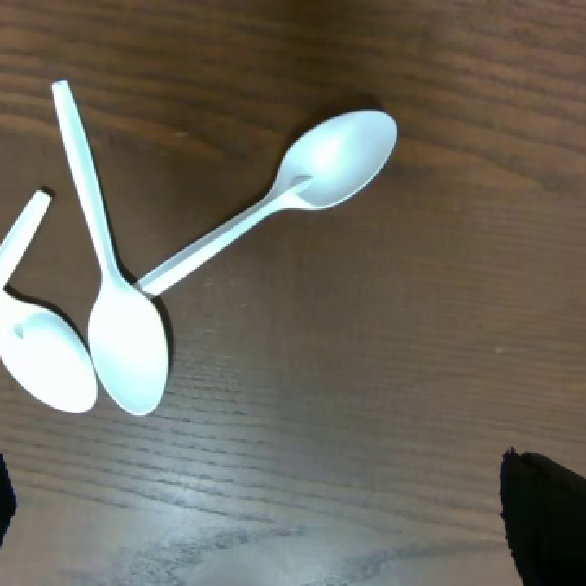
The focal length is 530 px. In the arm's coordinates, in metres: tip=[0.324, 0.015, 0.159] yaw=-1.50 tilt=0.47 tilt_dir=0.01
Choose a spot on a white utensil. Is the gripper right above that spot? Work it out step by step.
White utensil: pixel (124, 327)
Spot straight below the gripper: (239, 365)
Gap right in the picture: about -0.056 m
Gap up in the picture: about 0.018 m
Picture right, in the arm's axes = (cos(yaw), sin(yaw)) = (cos(-1.50), sin(-1.50)) = (0.071, -0.997)
Picture up, in the arm's axes = (-sin(yaw), cos(yaw)) = (0.997, 0.071)
Move = gap right * picture right + gap up * picture up = -0.056 * (0.071, -0.997) + 0.018 * (0.997, 0.071) = (0.014, 0.057) m
Target = tip + move = (0.324, 0.015) + (0.014, 0.057) = (0.338, 0.072) m
Length of the move = sqrt(0.014^2 + 0.057^2) = 0.059 m
Lined up (within 0.02 m)? 0.059 >= 0.02, so no
